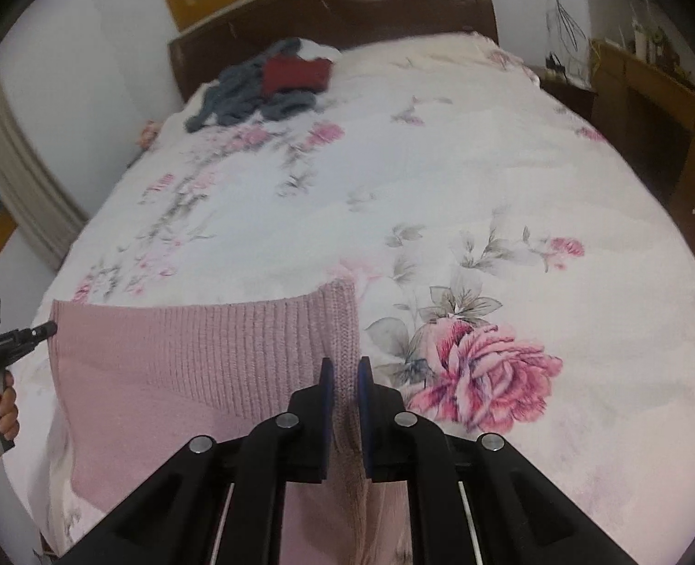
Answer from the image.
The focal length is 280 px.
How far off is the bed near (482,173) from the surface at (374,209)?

About 17.4 cm.

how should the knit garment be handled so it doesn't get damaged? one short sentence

Grip it gently by the edge and move slowly so the knit doesn't stretch or snag.

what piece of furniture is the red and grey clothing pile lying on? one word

Bed

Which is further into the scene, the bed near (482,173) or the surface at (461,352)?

The bed near (482,173) is further.

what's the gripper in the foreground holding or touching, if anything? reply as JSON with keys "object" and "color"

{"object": "ribbed knit fabric", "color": "pink"}

